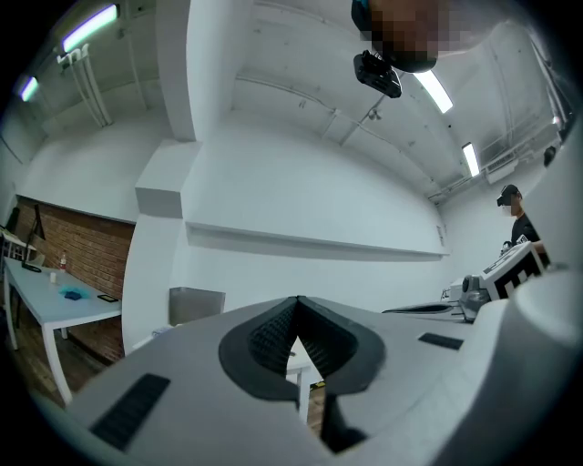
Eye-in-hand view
Q: For my depth test, please say which of the basket @ (197,303) and pixel (281,228) is the farther object.
A: Pixel (281,228).
Q: What's the range from the camera to pixel (196,206)?
A: 0.916 metres.
Q: How far is it from the basket @ (197,303) over to pixel (356,298)?
A: 1.444 metres.
